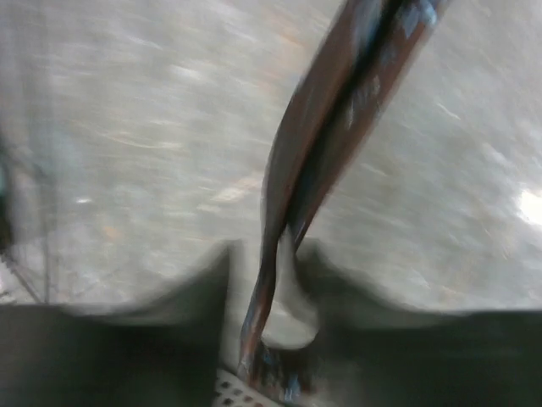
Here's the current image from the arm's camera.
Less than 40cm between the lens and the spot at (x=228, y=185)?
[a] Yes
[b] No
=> [a] Yes
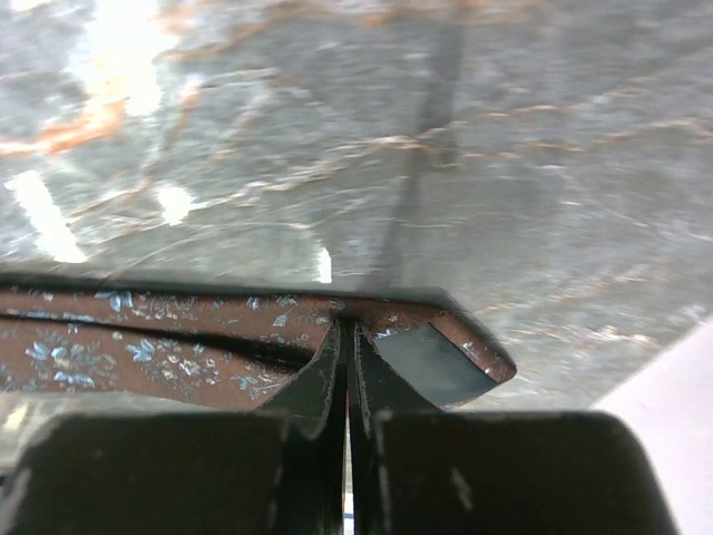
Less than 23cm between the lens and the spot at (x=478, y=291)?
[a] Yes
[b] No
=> [a] Yes
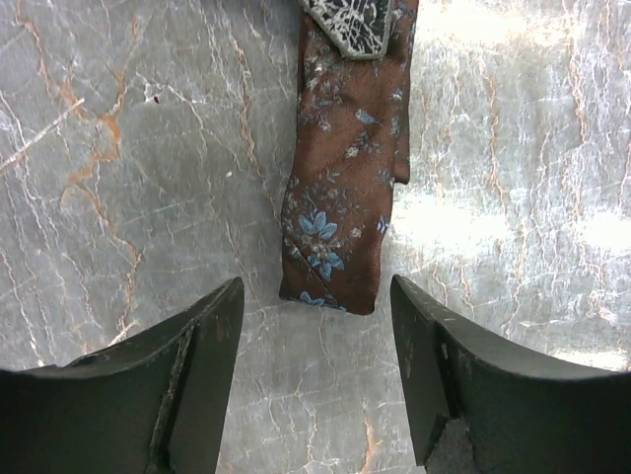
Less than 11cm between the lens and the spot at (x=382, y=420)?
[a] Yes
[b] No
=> [b] No
